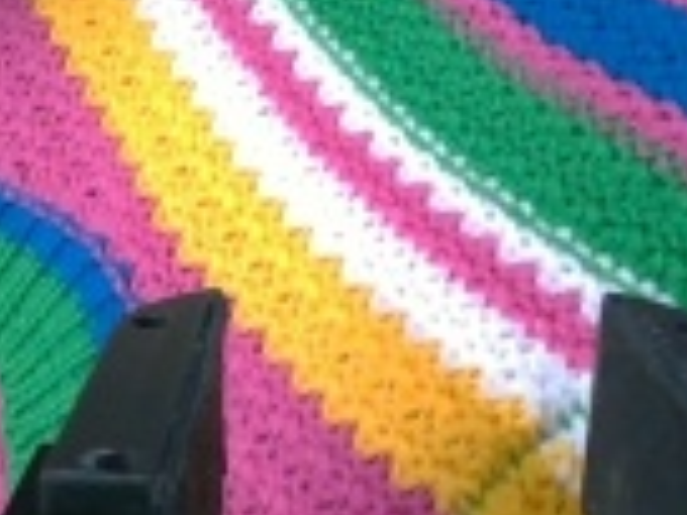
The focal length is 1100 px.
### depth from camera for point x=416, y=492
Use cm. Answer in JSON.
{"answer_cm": 12.3}

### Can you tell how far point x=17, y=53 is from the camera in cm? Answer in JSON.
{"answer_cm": 16.9}

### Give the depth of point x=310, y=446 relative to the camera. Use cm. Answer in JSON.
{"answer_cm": 13.0}

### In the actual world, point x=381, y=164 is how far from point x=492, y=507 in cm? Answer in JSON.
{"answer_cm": 4.7}

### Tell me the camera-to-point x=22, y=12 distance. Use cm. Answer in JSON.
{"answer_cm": 17.3}

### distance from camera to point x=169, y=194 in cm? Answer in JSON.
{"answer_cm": 15.1}

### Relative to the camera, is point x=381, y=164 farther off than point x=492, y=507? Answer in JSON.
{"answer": true}

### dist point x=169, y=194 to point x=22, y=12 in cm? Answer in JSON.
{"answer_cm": 4.5}

